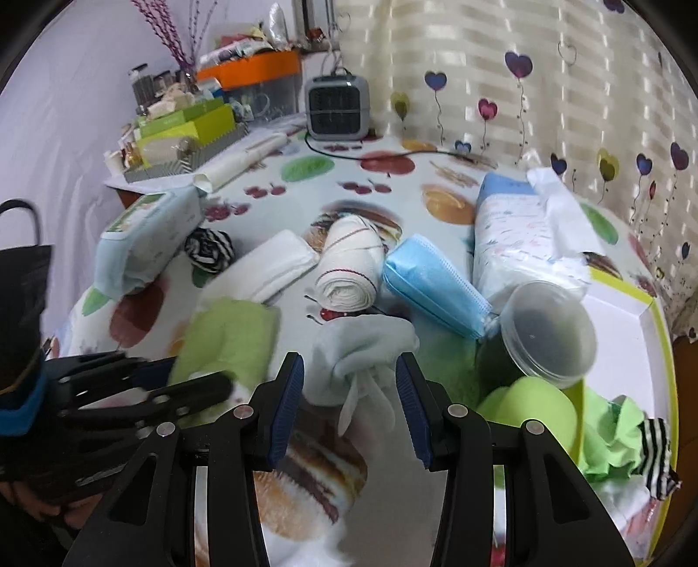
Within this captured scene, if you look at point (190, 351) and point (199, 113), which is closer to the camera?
point (190, 351)

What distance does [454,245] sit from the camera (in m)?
0.25

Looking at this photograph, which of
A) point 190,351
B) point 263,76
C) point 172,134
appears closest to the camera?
point 190,351

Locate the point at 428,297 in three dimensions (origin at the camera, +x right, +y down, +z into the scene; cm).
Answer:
(5.2, 0.3, 16.7)

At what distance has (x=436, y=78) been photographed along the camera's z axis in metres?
0.39

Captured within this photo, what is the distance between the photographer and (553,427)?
8.3cm

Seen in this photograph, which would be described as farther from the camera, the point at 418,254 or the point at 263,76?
the point at 263,76

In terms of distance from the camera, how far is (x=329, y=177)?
0.35 m

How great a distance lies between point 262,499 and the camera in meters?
0.12

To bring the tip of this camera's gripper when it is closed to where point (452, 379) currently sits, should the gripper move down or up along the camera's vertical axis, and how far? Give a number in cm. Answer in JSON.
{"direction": "down", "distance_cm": 2.2}

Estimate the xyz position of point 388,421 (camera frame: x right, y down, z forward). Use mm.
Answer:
(26, 79, 151)

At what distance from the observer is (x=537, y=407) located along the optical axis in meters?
0.09

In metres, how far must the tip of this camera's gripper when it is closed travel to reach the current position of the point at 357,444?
0.06

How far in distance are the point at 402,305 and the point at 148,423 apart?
18.6 centimetres

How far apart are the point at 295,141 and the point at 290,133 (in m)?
0.07

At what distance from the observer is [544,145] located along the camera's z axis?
0.40m

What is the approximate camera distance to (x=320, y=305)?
0.21m

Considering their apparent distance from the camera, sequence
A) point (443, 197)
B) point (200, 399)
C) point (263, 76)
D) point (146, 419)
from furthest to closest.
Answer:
point (263, 76)
point (443, 197)
point (200, 399)
point (146, 419)

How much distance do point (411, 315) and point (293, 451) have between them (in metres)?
0.13

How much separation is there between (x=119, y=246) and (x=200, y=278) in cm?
10.0

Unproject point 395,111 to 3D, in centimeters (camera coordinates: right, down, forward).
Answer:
(11.1, -41.4, 50.4)

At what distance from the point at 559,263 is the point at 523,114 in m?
0.50

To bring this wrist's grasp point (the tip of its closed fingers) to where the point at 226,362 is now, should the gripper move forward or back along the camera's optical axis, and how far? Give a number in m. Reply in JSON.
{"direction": "forward", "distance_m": 0.025}

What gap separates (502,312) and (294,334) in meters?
0.14

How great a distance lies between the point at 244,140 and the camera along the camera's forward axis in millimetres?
538

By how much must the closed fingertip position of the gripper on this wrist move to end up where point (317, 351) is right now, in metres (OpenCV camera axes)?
(-0.018, -0.003, 0.021)

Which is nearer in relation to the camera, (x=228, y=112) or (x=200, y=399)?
(x=200, y=399)
